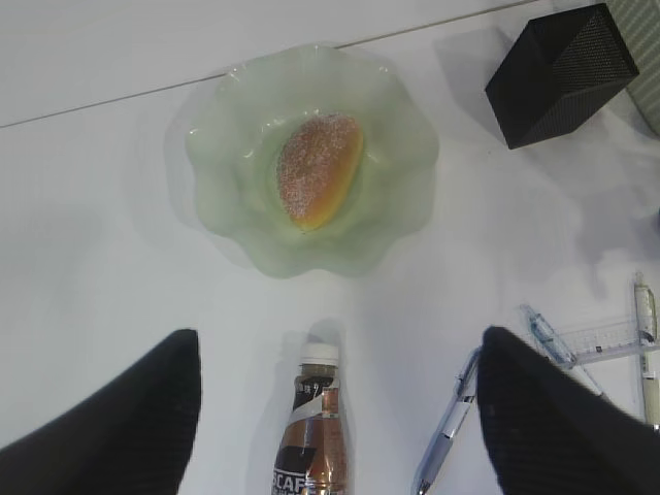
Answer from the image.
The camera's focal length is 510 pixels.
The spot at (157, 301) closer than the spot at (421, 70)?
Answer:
Yes.
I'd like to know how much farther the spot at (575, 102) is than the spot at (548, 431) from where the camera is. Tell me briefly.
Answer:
Estimated 34.5 cm.
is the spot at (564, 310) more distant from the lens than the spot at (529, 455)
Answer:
Yes.
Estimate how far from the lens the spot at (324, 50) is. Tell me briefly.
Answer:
Roughly 46.4 cm from the viewpoint.
